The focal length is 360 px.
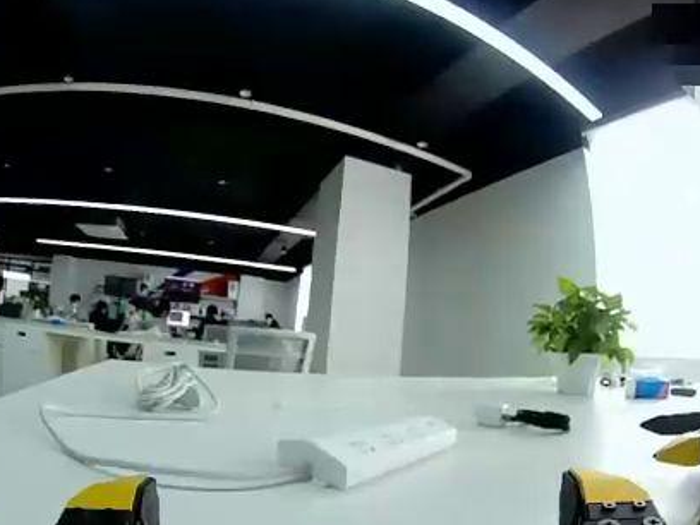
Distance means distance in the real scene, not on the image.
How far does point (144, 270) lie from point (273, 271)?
207.7 cm

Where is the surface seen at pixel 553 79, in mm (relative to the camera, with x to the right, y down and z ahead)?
(1264, -1212, 1843)

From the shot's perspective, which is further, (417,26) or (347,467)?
(417,26)

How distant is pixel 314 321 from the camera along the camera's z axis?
3.29m

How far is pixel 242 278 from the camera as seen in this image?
17.984 feet

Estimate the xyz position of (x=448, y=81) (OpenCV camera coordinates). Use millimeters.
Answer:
(730, -1393, 2450)

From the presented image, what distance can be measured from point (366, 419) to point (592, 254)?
2446 millimetres

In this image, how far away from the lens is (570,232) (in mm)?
2434

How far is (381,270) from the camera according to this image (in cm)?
335.4

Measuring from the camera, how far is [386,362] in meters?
3.17

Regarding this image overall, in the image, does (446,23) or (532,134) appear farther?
(532,134)

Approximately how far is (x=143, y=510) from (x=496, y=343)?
314.0 cm

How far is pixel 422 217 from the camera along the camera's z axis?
4263mm

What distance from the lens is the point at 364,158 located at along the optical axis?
3.68 metres

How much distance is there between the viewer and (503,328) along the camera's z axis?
2837 millimetres

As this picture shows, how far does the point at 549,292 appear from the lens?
250.9cm

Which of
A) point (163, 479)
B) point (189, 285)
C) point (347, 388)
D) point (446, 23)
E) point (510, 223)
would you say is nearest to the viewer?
point (163, 479)

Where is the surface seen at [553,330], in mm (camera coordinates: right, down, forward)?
(666, 202, 1044)

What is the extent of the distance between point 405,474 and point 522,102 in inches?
114.74

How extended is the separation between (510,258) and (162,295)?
15.602ft

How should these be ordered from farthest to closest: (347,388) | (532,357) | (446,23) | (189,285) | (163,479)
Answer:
(189,285)
(532,357)
(446,23)
(347,388)
(163,479)

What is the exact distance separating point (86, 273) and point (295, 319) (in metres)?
3.51
